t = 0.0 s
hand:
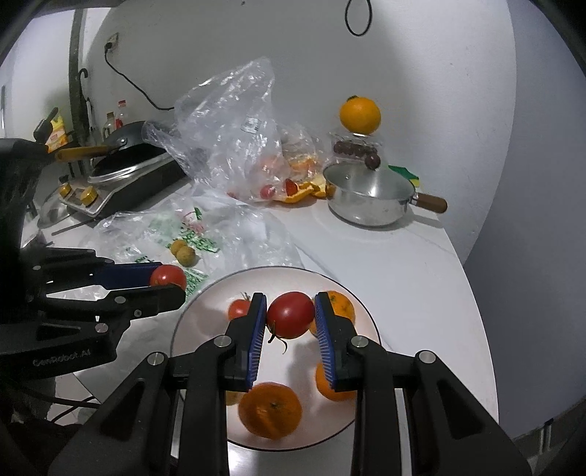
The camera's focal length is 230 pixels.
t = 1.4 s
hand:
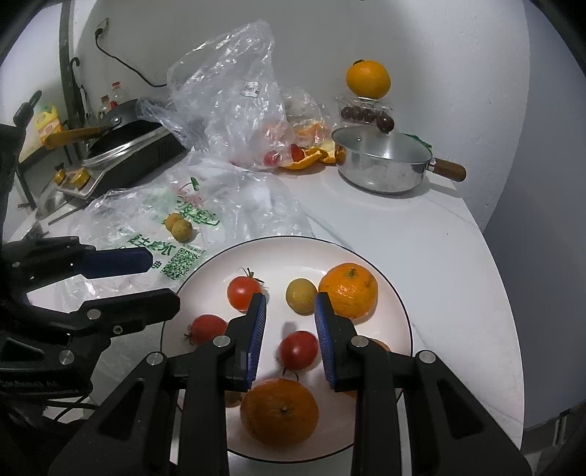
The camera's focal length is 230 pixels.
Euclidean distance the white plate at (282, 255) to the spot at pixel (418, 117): 54.8 cm
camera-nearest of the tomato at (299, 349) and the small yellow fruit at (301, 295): the tomato
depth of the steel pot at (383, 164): 27.3 cm
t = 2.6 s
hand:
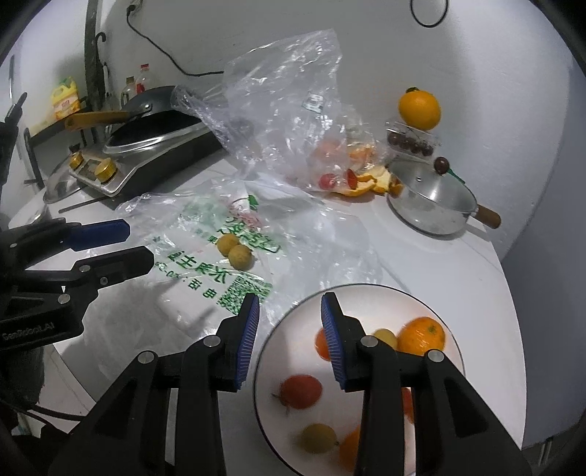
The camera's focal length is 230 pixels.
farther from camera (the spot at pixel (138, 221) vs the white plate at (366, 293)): the spot at pixel (138, 221)
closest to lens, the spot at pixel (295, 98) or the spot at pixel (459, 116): the spot at pixel (295, 98)
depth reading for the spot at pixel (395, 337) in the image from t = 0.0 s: 20.0 cm
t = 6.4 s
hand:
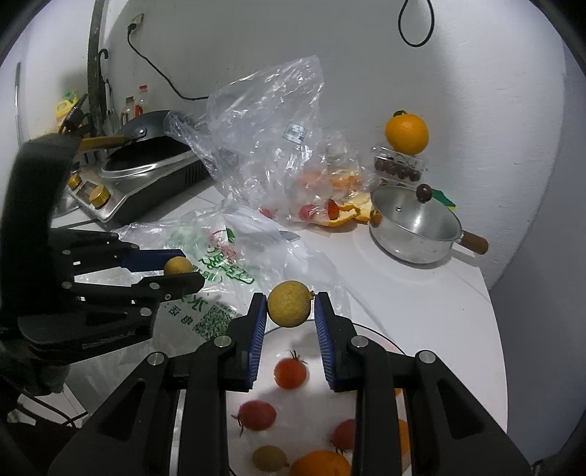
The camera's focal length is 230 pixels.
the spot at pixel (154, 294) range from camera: 11.7 cm
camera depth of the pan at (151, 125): 42.5 cm
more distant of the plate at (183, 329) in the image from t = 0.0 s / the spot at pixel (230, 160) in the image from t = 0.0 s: the spot at pixel (230, 160) in the image from t = 0.0 s
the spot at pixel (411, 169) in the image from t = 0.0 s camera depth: 56.3 cm
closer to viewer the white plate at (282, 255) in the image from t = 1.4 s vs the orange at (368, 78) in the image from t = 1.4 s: the white plate
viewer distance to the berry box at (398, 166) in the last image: 42.7 cm
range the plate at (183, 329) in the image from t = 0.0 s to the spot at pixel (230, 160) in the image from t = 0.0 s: 29.2 cm
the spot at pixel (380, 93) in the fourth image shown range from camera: 43.5 cm
